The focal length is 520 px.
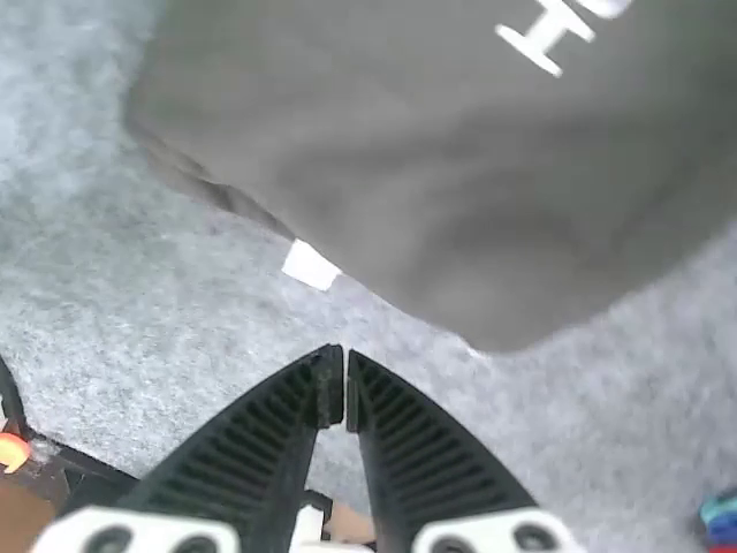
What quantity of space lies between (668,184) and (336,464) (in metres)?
0.19

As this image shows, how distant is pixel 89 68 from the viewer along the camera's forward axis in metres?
0.17

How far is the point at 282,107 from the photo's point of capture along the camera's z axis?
0.17 m

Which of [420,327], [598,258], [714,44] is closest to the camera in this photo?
[714,44]

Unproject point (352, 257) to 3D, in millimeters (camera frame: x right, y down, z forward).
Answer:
(-10, -8, 197)

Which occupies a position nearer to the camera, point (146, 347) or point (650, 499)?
point (146, 347)

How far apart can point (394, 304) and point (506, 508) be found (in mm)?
125

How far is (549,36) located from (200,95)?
114mm

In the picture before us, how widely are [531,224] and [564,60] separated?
0.06 metres

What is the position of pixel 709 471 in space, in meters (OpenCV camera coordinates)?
(0.161, 0.095, 0.253)

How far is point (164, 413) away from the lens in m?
0.24

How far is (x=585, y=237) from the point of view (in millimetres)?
190

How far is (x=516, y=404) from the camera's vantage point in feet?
0.77

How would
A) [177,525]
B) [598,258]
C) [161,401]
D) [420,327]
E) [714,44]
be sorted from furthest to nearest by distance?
[161,401], [420,327], [598,258], [714,44], [177,525]

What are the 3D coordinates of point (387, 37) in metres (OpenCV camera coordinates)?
(0.002, -0.076, 0.164)

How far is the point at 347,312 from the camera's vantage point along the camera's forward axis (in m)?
0.21

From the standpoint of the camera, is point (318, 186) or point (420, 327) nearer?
point (318, 186)

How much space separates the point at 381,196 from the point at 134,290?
109mm

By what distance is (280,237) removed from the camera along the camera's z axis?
0.652 feet

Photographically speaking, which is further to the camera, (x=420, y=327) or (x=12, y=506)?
(x=12, y=506)

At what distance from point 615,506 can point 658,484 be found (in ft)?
0.08

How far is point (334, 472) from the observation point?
0.851 feet

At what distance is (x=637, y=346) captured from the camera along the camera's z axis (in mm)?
218
